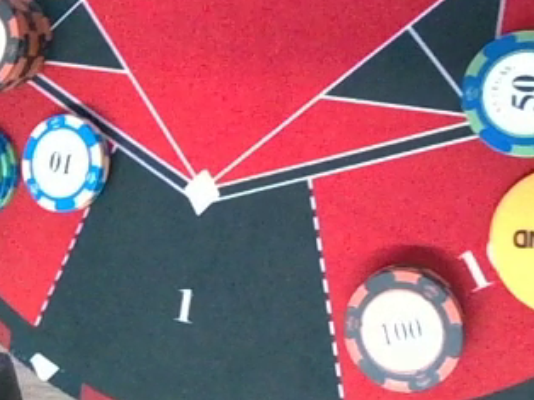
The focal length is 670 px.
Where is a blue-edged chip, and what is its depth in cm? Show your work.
Position in the image: (531, 82)
Edges: (529, 31), (529, 155)
Apparent span = 155 - 31 = 124 px
Actual span ≈ 3.9 cm
Depth = focal length · actual span / apparent span = 670 · 3.9 / 124 = 21.1 cm
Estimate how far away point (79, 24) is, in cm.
28.5
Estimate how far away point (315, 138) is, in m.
0.246
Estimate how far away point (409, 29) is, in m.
0.235
